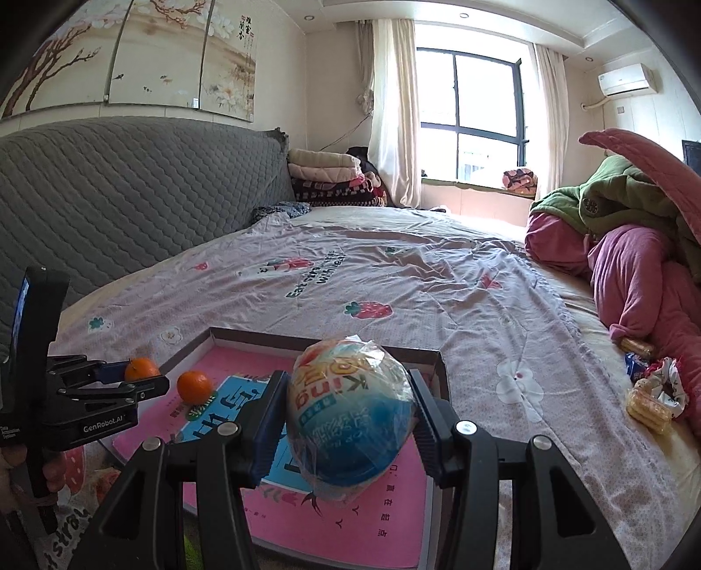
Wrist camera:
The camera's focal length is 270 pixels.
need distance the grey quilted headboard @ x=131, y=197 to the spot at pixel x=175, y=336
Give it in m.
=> They're about 0.644 meters apart.
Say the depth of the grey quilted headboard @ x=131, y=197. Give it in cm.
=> 60.1 centimeters, roughly.
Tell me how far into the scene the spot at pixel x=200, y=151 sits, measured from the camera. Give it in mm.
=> 889 millimeters or so.
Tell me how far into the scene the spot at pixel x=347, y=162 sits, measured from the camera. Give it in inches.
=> I'd estimate 66.7 inches.
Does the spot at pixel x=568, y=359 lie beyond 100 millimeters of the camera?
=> yes
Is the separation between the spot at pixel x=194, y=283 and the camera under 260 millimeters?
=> no
